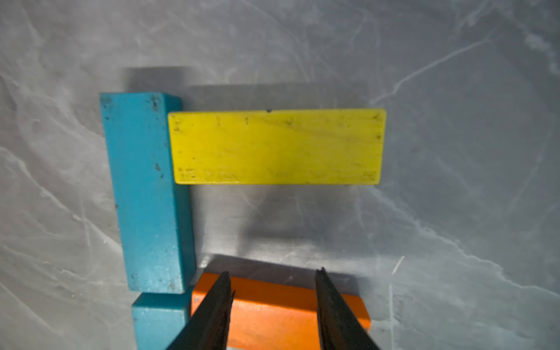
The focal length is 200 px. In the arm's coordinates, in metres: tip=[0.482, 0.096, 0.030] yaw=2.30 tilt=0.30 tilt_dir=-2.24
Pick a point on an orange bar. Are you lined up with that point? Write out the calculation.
Orange bar: pixel (273, 305)
Going straight down, the gripper lands at: (276, 264)
Gap right in the image: about -0.001 m
Gap up in the image: about -0.013 m
Image right, in the arm's axes = (cos(yaw), sin(yaw)) = (cos(2.30), sin(2.30)) = (-0.666, 0.746)
Image up, in the arm's axes = (-sin(yaw), cos(yaw)) = (-0.746, -0.666)
Move = gap right * image right + gap up * image up = -0.001 * (-0.666, 0.746) + (-0.013) * (-0.746, -0.666) = (0.010, 0.008) m
New position = tip + move = (0.482, 0.096) + (0.010, 0.008) = (0.492, 0.104) m
Distance to move = sqrt(0.010^2 + 0.008^2) = 0.013 m
Lined up (within 0.02 m)? 0.013 < 0.02, so yes
